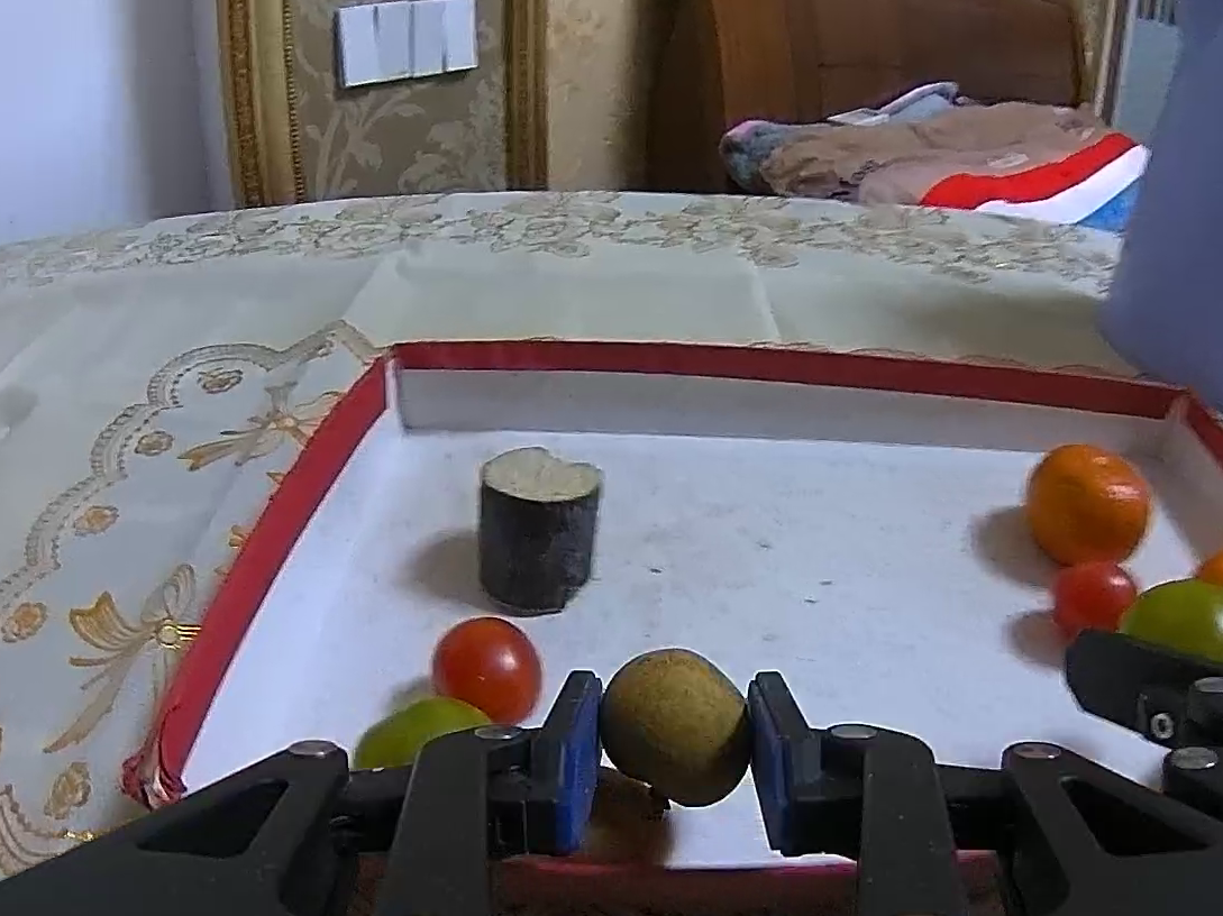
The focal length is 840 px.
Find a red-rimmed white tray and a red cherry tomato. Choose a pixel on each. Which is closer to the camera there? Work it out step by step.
Red-rimmed white tray: pixel (809, 516), depth ≈ 26.9 cm
Red cherry tomato: pixel (485, 663), depth ≈ 18.4 cm
Depths: 18.4 < 26.9
Closer to the camera: red cherry tomato
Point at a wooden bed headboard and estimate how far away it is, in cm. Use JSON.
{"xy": [809, 9], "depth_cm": 117.9}
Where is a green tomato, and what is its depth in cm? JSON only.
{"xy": [1196, 617], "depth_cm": 14.7}
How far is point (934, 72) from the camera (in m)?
1.502
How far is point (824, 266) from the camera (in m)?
0.468
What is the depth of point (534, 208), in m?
0.535
